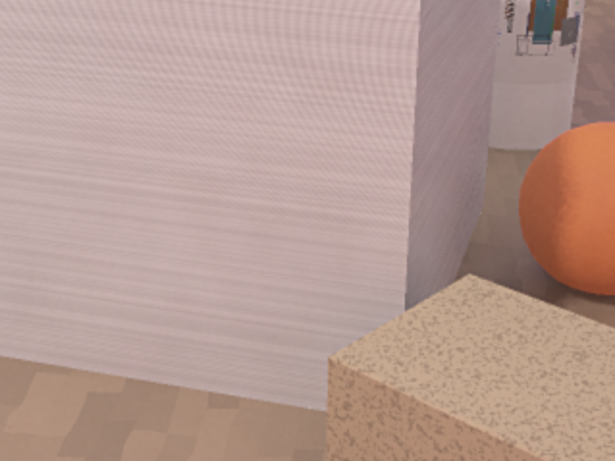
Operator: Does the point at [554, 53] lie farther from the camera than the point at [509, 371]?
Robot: yes
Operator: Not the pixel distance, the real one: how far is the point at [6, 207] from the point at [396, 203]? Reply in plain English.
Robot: The direct distance between the point at [6, 207] and the point at [396, 203] works out to 5.5 inches.
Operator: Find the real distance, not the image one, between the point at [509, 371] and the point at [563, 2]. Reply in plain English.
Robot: A straight line from the point at [509, 371] to the point at [563, 2] would be 13.4 inches long.
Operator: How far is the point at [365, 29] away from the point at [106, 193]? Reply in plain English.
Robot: Measured in 3D, the distance from the point at [365, 29] to the point at [106, 193] is 4.2 inches.
